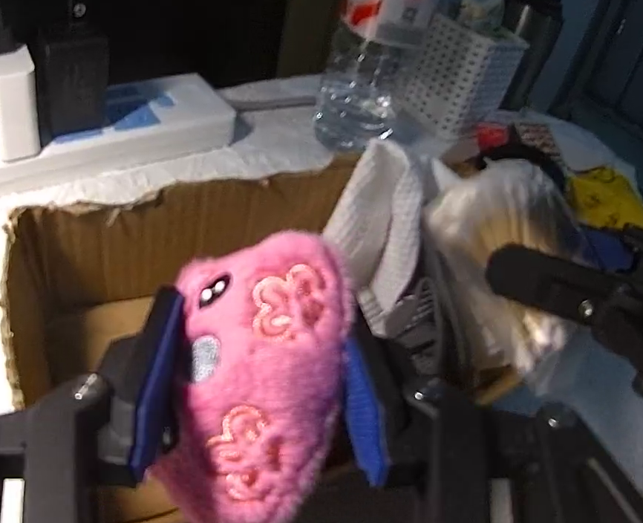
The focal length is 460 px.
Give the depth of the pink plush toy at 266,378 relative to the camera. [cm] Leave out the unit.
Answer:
9
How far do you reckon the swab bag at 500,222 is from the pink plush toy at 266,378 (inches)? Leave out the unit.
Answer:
4
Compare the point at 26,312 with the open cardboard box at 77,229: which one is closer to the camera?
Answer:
point at 26,312
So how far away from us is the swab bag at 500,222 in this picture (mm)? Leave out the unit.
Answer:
148
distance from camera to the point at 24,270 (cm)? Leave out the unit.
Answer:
15
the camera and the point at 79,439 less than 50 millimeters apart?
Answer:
No.
